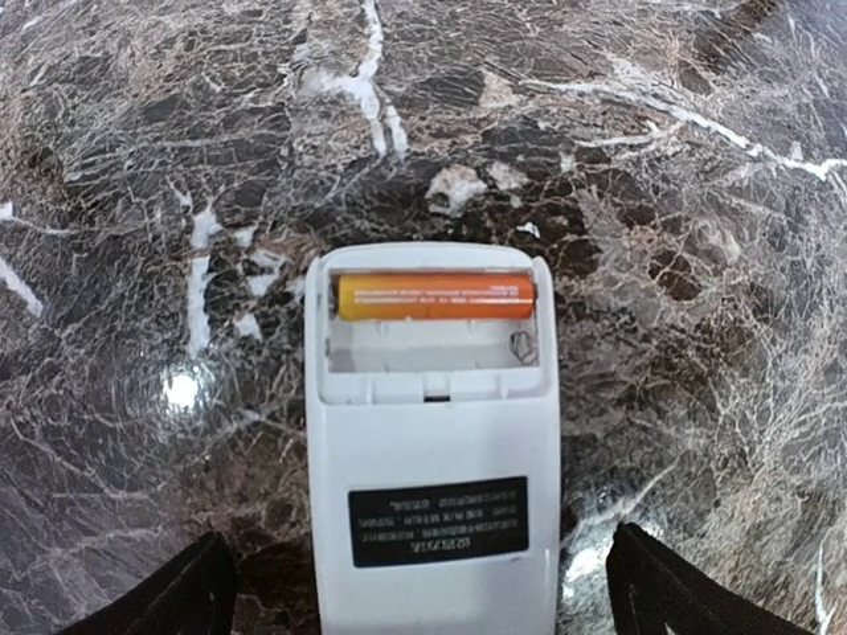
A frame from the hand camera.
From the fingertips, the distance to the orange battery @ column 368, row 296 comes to 0.060 meters.
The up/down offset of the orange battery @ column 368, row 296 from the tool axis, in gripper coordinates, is 0.054 meters up.
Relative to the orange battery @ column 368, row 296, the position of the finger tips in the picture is lower.
